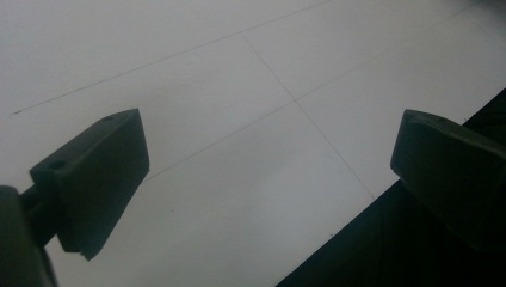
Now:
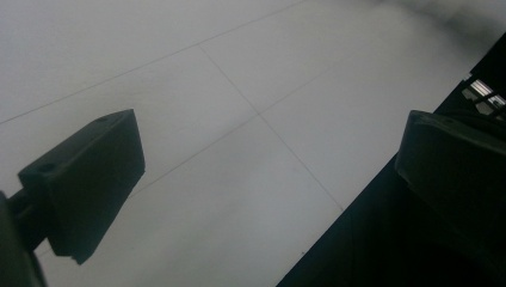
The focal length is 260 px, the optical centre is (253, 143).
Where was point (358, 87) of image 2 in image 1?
[399, 80]
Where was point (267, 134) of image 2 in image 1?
[302, 120]
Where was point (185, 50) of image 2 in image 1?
[228, 38]
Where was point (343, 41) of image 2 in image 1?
[386, 32]
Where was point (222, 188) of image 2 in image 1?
[256, 166]
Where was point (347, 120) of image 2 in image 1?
[386, 111]
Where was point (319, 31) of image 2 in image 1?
[361, 22]
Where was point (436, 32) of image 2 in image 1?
[495, 24]
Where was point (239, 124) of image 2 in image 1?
[275, 109]
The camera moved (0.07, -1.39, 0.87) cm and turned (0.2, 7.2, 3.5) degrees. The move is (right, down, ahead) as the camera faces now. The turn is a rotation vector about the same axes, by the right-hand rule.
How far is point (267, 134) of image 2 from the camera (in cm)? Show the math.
Match in image 1: (302, 120)
Lens distortion: small
With the camera's turn undone = (302, 120) rotated by (-0.2, -7.2, -3.5) degrees = (267, 119)
Shift in y = 119 - 134 = -15 px
Pixels from centre = 119 - 143 = -24 px
Depth = (focal length × move down - pixels from centre × move ahead) / shift = (260 × (-1.39) - (-24) × 0.87) / (-15) = (-361.4 - (-20.88)) / (-15) = -340.52 / (-15) = 22.7 cm
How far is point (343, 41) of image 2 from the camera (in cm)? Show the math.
Match in image 1: (386, 32)
Lens distortion: small
With the camera's turn undone = (386, 32) rotated by (-0.2, -7.2, -3.5) degrees = (340, 32)
Shift in y = 32 - 41 = -9 px, too small to triangulate
Depth ≈ 30.4 cm
